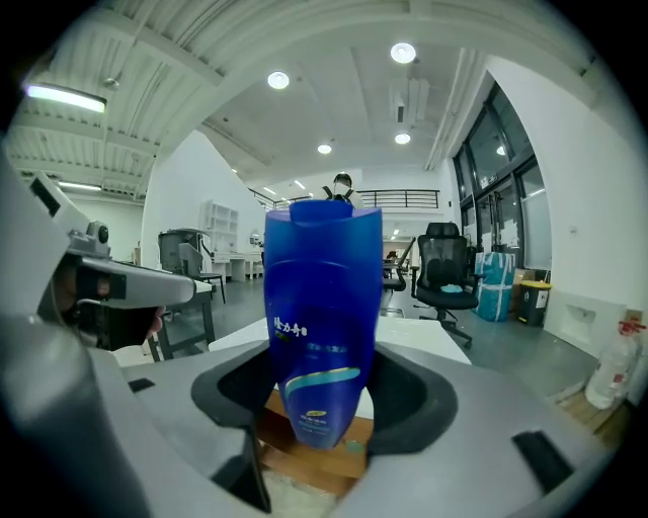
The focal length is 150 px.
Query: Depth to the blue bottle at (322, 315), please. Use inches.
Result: 2.4
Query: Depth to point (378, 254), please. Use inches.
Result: 2.6
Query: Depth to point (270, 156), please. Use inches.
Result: 229.3
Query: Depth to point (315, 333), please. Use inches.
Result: 2.4
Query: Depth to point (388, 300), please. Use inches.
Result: 98.2
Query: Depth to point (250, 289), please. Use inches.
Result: 114.3
